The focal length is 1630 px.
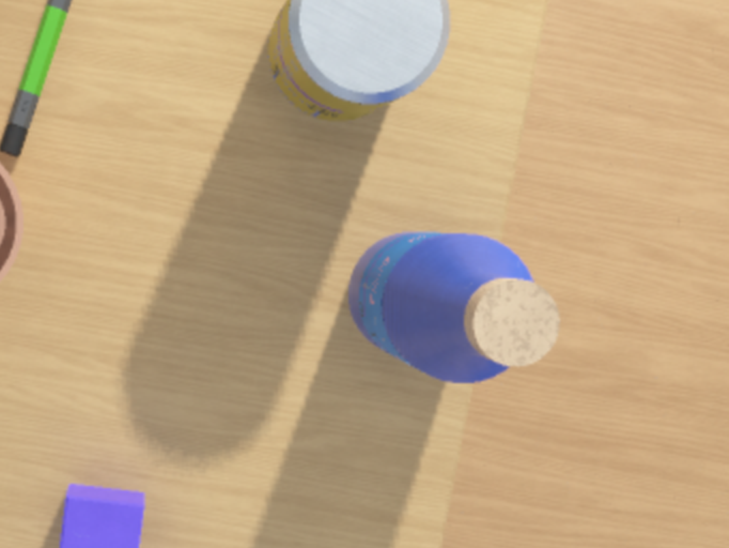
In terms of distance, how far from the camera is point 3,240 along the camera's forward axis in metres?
0.753

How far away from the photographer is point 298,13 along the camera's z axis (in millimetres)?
660

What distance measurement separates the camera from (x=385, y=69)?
0.664 meters

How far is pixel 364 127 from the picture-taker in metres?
0.787

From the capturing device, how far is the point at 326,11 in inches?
26.01

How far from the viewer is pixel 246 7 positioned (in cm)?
77.8

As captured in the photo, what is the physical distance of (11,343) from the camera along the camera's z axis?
0.768m
